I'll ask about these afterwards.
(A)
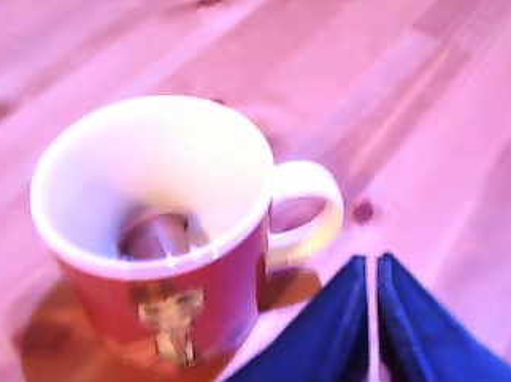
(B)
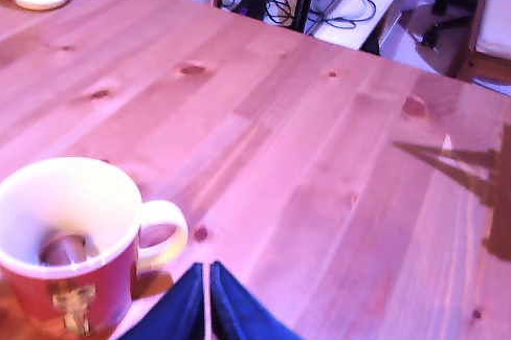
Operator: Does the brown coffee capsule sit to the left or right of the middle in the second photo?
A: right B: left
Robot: B
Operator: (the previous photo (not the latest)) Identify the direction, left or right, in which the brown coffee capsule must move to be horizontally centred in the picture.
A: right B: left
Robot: A
